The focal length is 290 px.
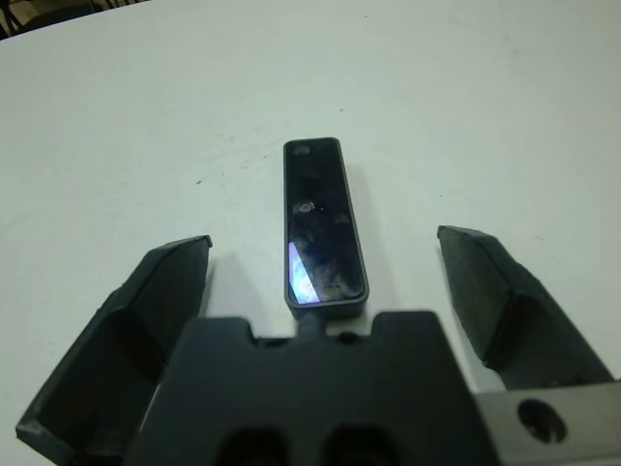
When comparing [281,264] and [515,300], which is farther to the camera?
[281,264]

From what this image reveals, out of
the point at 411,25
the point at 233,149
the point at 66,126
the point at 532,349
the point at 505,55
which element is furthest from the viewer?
the point at 411,25

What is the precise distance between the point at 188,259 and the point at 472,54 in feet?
0.857

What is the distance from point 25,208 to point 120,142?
0.200 ft

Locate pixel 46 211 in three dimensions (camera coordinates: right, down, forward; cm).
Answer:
(-13.6, -1.9, 14.0)

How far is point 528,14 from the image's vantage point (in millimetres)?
277

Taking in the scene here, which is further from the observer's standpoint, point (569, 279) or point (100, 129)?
point (100, 129)

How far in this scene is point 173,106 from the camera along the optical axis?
0.642 ft

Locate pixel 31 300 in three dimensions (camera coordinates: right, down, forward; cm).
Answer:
(-11.4, 2.0, 11.1)

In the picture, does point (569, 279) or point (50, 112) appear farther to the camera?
point (50, 112)

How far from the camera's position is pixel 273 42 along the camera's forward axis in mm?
254

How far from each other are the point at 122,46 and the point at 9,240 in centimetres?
23.9

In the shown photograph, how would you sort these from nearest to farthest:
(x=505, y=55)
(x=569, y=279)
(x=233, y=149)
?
1. (x=569, y=279)
2. (x=233, y=149)
3. (x=505, y=55)

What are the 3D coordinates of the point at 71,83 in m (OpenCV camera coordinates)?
(-0.203, -0.135, 0.228)

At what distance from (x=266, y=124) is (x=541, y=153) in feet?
0.510

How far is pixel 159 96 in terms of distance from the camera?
20.5 cm

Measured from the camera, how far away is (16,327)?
0.104m

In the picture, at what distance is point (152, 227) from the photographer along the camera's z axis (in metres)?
0.132

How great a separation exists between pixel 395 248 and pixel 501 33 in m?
0.264

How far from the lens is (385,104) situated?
0.186 meters

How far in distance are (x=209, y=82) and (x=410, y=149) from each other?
0.526 ft

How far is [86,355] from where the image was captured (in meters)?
0.062

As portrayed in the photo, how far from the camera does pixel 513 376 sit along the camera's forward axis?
77 mm
